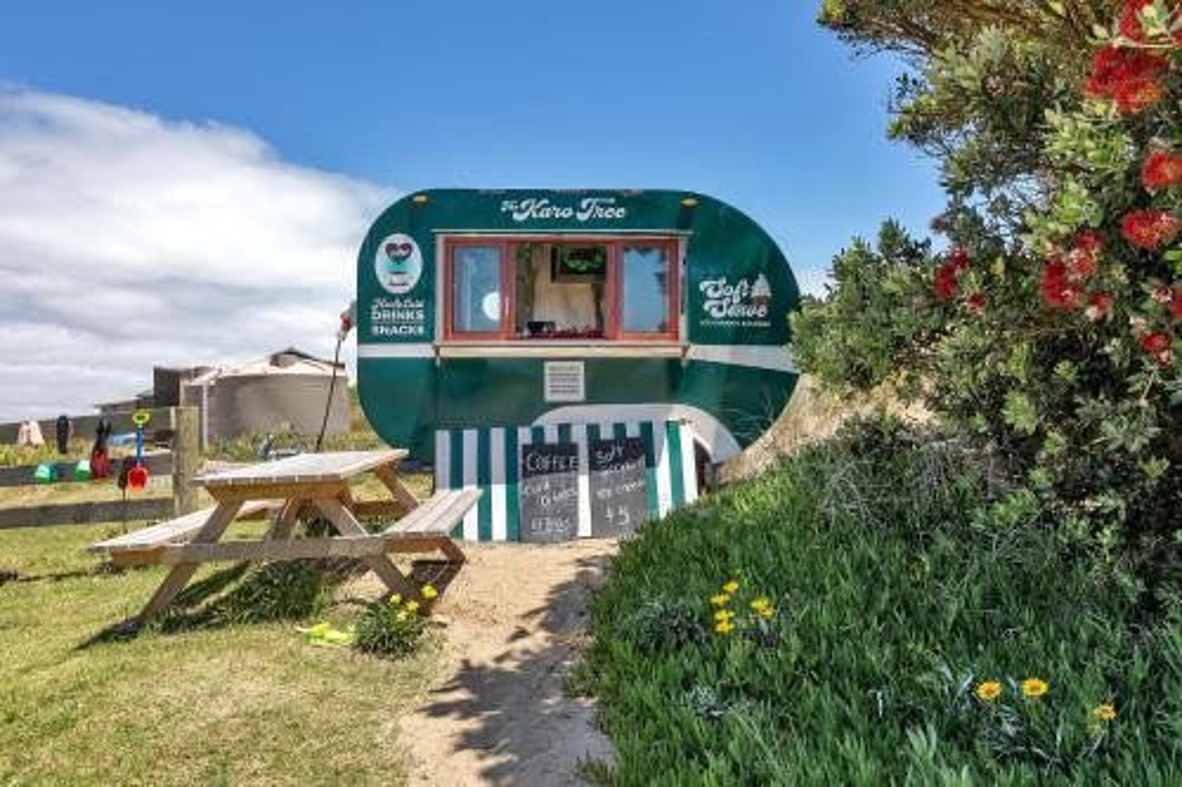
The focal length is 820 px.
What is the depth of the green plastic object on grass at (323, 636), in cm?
519.3
